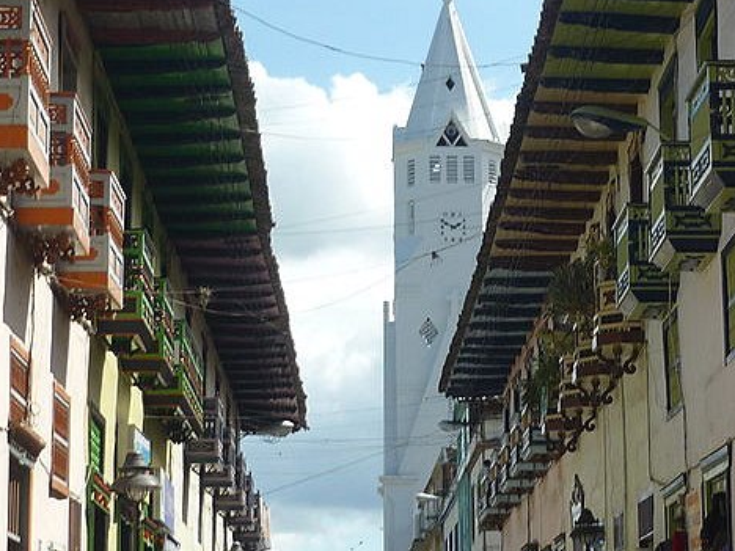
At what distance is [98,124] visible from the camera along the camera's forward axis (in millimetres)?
21383

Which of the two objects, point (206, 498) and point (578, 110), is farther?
point (206, 498)

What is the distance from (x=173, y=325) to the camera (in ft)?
84.8

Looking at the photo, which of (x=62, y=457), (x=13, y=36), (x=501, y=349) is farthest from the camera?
(x=501, y=349)

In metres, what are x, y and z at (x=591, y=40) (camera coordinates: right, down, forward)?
(2.32, -2.44, 21.53)

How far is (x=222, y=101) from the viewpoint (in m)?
21.9

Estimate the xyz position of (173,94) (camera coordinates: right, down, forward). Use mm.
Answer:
(-2054, -1915, 22248)

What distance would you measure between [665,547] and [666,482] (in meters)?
0.73

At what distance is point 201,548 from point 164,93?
60.1 ft

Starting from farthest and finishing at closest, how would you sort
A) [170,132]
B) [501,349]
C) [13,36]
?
[501,349] → [170,132] → [13,36]

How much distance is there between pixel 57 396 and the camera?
19619mm

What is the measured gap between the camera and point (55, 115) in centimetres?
1682

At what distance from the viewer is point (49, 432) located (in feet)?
63.2

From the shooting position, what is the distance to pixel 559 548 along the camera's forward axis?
33.6 meters

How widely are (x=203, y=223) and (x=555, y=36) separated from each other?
811 centimetres

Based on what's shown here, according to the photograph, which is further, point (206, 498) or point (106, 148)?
point (206, 498)

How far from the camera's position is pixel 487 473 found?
153 ft

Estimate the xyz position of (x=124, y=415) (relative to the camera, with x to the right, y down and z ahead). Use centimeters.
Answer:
(-291, 168, 2533)

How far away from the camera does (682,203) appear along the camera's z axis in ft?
65.0

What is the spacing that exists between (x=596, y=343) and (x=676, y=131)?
14.3 ft

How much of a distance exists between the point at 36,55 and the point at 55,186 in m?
2.03

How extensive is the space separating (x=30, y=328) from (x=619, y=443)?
11.0m

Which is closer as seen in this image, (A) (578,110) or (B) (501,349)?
(A) (578,110)
